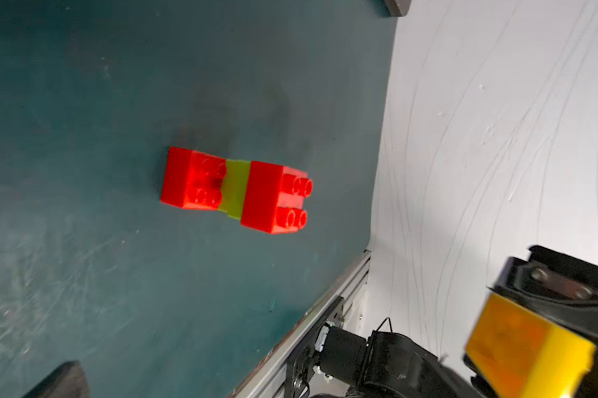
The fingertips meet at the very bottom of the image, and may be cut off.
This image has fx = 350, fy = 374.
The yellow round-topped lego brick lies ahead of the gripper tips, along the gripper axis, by 0.023m.
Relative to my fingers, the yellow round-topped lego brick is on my right.
